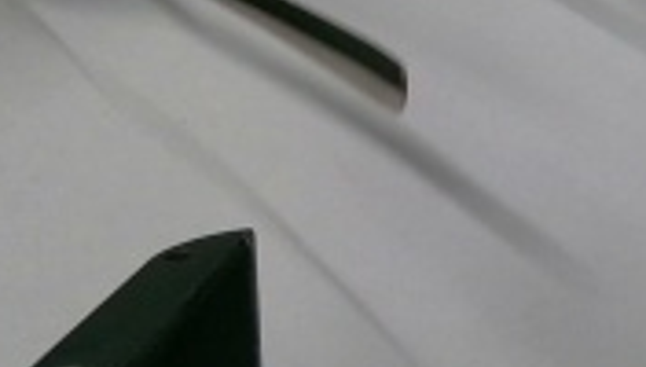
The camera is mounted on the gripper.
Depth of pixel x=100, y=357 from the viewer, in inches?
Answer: 3
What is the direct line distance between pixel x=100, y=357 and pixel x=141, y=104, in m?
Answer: 0.16
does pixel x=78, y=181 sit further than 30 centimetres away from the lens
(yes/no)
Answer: No.
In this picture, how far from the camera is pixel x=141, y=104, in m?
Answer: 0.22
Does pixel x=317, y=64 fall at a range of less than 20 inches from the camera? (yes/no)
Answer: Yes.
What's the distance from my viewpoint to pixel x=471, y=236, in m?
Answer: 0.17
